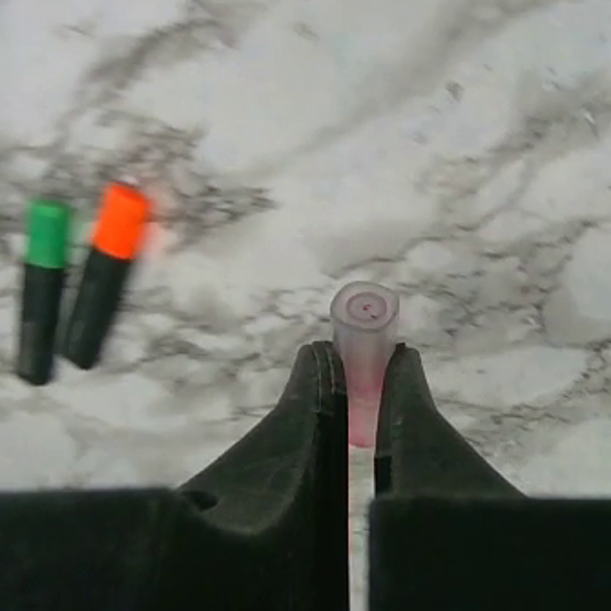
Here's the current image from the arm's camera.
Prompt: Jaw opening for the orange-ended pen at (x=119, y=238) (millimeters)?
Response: 24 mm

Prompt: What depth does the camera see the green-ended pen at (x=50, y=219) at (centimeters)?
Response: 39.0 cm

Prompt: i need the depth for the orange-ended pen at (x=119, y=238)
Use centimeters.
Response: 37.2 cm

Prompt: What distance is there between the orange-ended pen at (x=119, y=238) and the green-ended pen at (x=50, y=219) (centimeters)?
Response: 5.0 cm

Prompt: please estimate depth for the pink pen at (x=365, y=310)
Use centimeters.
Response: 13.3 cm

